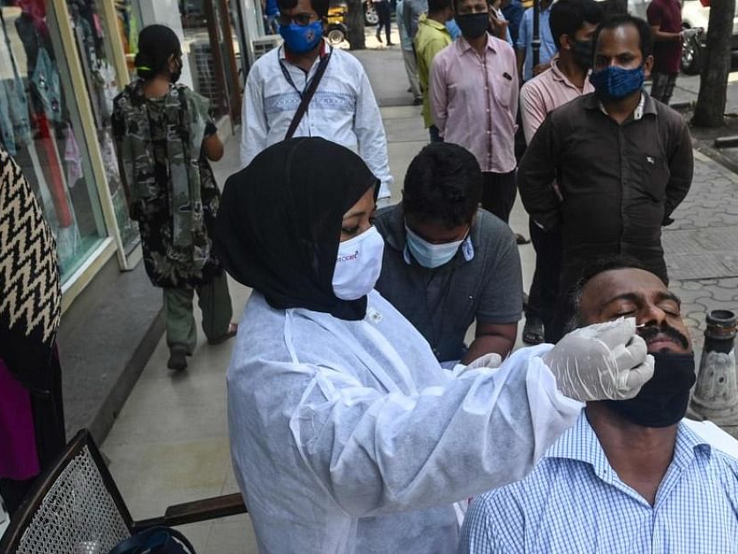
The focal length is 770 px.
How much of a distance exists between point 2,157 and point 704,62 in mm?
8326

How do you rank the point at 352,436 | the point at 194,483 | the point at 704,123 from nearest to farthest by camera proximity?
the point at 352,436 < the point at 194,483 < the point at 704,123

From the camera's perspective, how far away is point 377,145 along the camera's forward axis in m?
3.85

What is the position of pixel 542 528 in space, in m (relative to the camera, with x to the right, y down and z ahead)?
(0.37, 0.53, 1.62)

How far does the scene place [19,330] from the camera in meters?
2.29

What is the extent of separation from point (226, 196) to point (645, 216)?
7.11 feet

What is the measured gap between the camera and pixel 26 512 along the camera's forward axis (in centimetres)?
160

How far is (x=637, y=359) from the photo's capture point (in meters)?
1.07

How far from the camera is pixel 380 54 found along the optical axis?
16997 millimetres

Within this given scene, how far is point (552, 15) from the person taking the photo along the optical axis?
4.14 meters

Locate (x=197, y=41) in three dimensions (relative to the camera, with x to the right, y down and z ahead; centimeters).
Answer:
(-190, -263, 884)

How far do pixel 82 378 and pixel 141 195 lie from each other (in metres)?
0.92

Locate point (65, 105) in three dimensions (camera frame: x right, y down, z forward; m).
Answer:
(-1.85, -1.05, 4.89)

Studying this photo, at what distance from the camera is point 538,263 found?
12.6 ft

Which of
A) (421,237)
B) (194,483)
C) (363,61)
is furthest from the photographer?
(363,61)

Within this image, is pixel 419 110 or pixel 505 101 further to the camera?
pixel 419 110

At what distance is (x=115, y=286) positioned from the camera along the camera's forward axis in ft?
16.3

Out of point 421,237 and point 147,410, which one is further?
point 147,410

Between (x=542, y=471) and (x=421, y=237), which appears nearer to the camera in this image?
(x=542, y=471)

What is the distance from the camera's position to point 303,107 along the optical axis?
144 inches

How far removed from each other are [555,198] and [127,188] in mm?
2073

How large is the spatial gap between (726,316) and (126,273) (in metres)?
3.66

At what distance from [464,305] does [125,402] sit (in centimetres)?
213
